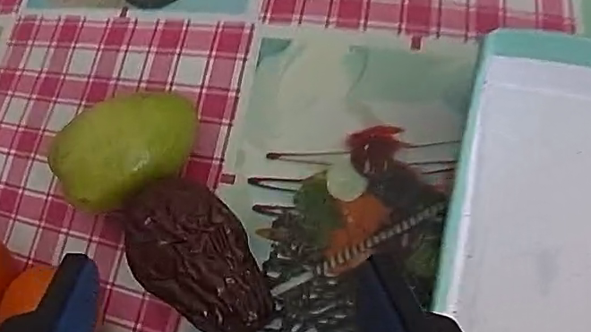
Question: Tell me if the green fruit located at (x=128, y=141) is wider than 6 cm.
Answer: no

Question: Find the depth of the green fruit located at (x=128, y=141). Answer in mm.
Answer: roughly 171 mm

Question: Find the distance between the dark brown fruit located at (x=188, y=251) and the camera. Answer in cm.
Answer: roughly 15.5 cm

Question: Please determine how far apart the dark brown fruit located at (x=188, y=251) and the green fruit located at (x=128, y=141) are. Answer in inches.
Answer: roughly 1.6 in

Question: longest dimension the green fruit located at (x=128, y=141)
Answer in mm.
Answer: roughly 51 mm

